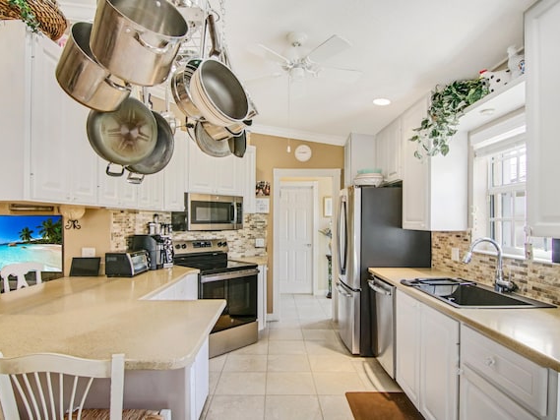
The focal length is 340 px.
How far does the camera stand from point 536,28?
1.58m

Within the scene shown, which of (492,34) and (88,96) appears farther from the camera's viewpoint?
(492,34)

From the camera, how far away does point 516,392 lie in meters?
1.32

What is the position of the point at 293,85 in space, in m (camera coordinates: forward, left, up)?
(2.87, -0.11, 1.05)

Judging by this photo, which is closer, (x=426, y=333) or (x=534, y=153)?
(x=534, y=153)

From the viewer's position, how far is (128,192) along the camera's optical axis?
2610 millimetres

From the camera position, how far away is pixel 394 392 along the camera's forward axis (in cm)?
265

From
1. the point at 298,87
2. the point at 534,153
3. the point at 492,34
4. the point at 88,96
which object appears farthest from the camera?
the point at 298,87

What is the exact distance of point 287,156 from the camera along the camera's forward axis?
4.48 metres

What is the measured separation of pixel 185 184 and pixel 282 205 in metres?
2.91

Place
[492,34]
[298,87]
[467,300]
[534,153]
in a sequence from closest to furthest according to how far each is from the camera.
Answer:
1. [534,153]
2. [492,34]
3. [467,300]
4. [298,87]

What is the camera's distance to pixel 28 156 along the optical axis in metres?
1.65

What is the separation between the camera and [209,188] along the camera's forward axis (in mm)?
3614

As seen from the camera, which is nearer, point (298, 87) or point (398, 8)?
point (398, 8)

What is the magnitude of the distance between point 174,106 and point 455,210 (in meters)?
2.85

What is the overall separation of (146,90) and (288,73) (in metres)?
1.07

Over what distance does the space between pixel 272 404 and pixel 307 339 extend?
1.35m

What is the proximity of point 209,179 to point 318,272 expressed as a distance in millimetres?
3186

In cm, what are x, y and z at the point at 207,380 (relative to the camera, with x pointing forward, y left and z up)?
(239, 51, -119)

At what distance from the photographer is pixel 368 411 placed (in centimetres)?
238

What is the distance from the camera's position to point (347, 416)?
2.31 m

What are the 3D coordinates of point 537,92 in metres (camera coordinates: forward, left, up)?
(1.55, -1.17, 0.53)

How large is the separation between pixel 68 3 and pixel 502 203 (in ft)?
10.3
